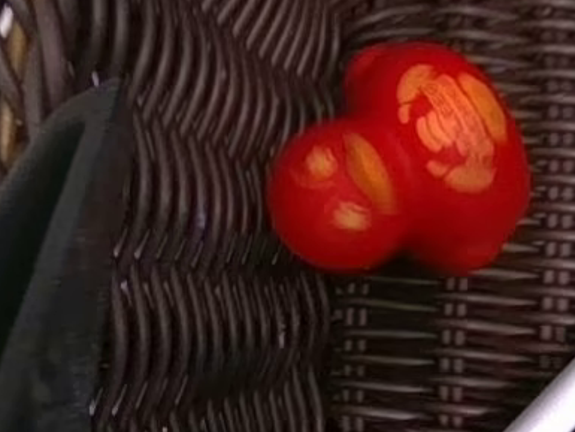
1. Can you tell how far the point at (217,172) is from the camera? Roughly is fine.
17 cm
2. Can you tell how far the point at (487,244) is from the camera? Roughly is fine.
19 cm
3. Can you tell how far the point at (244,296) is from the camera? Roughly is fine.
18 cm
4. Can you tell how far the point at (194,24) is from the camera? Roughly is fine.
16 cm
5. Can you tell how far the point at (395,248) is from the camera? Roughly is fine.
19 cm
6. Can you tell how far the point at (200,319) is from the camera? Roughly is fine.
17 cm
